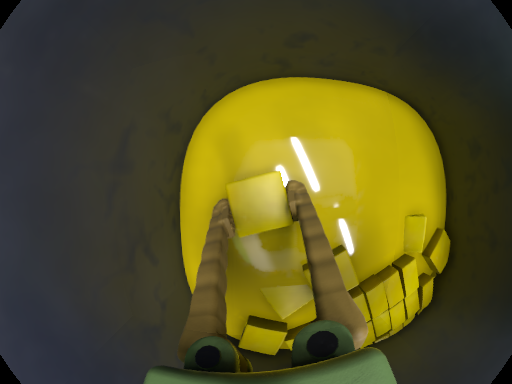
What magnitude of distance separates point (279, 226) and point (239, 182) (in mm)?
52

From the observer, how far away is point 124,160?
0.10 metres

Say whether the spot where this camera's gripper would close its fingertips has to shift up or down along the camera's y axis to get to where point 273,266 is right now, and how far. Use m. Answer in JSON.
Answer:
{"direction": "down", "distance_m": 0.070}

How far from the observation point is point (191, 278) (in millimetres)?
191

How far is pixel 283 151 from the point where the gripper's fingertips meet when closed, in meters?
0.06

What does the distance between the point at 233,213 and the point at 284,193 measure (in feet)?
0.15

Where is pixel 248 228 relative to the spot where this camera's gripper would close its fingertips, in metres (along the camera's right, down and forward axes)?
(-0.010, 0.022, -0.017)

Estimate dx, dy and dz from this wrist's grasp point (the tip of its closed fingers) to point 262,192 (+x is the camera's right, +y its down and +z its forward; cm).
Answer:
(0.2, -1.0, -1.7)

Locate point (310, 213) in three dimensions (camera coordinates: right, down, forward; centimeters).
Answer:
(3.5, 1.4, 11.3)

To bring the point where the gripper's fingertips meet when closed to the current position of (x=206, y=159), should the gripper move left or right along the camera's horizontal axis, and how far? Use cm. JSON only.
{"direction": "left", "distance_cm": 5.7}

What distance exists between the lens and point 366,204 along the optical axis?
0.577 feet

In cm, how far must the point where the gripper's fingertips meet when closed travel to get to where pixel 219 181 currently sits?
5.0

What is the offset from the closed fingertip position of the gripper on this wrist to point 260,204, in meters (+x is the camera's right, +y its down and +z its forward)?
(0.000, 0.001, -0.017)

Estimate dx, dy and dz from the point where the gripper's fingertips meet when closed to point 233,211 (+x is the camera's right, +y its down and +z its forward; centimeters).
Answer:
(-2.3, 0.7, -1.7)

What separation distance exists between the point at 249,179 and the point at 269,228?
0.150 ft

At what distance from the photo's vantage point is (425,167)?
0.550 feet

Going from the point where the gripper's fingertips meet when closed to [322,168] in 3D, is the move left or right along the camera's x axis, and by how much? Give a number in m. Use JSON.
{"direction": "right", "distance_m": 0.065}

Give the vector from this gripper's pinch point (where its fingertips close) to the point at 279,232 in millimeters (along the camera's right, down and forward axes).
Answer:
(20, 32, 10)

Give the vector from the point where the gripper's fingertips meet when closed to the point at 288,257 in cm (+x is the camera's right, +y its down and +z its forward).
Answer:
(3.1, 5.9, 0.9)

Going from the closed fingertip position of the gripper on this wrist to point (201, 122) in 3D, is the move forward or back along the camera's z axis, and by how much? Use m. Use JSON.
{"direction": "forward", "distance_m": 0.019}
